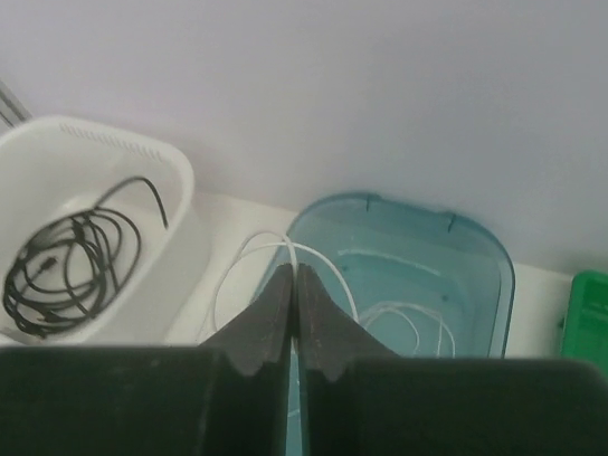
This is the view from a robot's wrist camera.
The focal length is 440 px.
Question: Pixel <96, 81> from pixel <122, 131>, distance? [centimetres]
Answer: 7.0 centimetres.

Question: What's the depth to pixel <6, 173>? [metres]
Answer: 0.625 metres.

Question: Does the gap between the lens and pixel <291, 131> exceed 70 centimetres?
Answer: No.

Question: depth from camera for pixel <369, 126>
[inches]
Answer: 18.0 inches.

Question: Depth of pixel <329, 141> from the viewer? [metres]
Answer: 0.497 metres.

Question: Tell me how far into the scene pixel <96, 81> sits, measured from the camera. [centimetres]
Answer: 55.6 centimetres.

